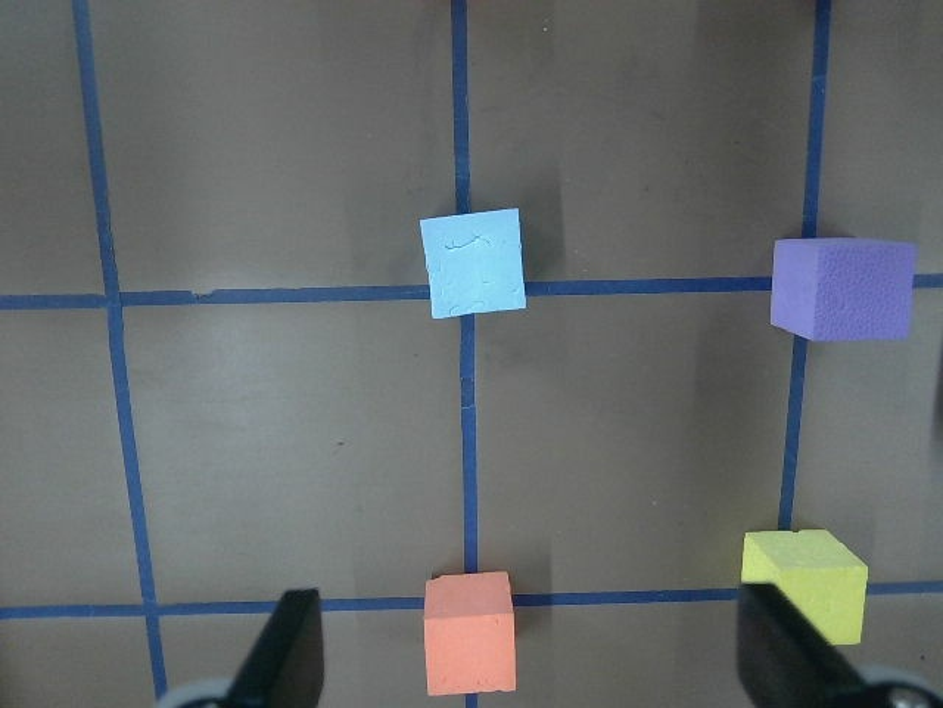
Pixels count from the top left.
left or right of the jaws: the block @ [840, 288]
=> right
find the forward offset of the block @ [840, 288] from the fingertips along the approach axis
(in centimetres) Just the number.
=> 26.3
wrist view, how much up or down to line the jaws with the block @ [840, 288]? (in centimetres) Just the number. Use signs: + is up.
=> +6.9
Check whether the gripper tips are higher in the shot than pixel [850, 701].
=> yes
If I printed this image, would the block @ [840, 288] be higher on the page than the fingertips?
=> yes
